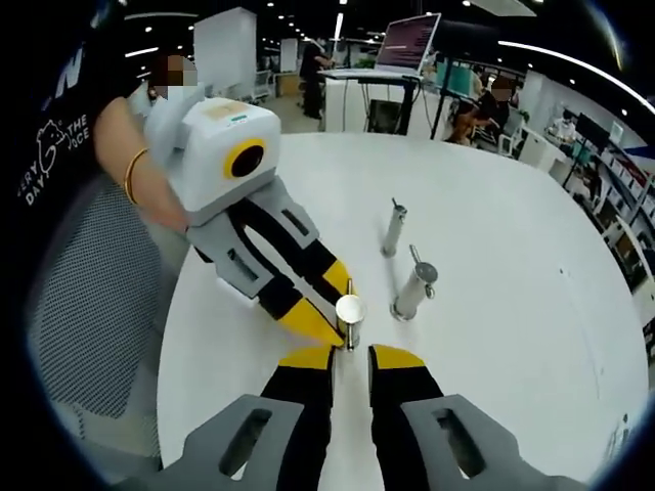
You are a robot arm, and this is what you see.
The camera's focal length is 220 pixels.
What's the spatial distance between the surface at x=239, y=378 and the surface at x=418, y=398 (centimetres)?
15 cm.
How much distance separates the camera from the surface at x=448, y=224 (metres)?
0.29 m.
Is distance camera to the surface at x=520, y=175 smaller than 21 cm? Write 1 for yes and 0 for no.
0
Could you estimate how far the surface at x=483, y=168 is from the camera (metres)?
0.45 m.
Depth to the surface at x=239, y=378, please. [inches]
6 in.
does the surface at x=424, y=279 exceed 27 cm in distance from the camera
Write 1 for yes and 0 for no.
0
